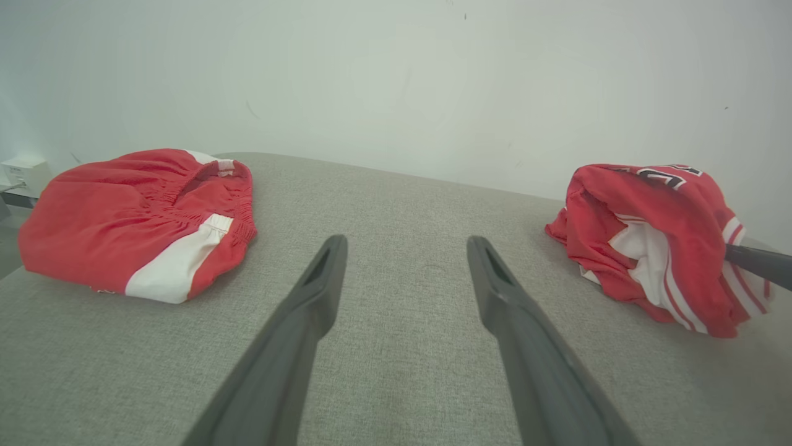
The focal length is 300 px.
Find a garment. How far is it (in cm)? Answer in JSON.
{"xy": [650, 229], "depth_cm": 26.6}
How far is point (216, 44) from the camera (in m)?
0.57
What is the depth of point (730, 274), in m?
0.23
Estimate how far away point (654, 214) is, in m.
0.25
